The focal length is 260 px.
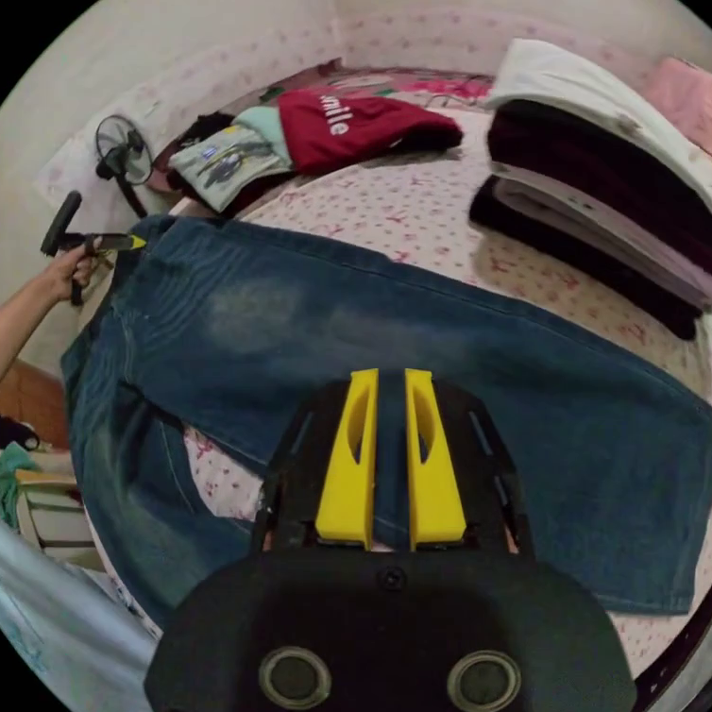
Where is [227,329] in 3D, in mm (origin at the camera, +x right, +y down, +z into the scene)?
(-149, -32, 288)

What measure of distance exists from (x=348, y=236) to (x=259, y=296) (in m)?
0.134

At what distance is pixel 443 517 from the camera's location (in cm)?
5.7

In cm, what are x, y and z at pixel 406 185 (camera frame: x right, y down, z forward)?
(7.0, -26.2, 35.6)

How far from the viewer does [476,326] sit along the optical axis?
22.8cm

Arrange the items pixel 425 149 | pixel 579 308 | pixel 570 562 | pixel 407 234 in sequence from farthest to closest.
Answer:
pixel 425 149, pixel 407 234, pixel 579 308, pixel 570 562

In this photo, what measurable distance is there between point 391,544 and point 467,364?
0.161m

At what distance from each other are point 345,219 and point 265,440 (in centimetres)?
29.8

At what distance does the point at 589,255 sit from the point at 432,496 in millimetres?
323

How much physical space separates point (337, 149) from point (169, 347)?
1.306 feet

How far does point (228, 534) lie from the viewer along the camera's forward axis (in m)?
0.195

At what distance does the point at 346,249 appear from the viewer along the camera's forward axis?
30.0 cm

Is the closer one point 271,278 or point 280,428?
point 280,428

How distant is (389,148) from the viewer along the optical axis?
39.1 centimetres

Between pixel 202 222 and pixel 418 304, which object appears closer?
pixel 418 304

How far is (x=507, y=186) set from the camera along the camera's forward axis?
8.82 inches

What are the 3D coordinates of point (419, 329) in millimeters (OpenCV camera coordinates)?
(58, -25, 239)

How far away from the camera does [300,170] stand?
392mm

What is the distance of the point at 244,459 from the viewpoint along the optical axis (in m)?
0.209

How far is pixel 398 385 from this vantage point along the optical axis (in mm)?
220

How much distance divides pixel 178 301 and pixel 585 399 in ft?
1.632

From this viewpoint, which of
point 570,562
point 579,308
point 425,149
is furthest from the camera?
point 425,149
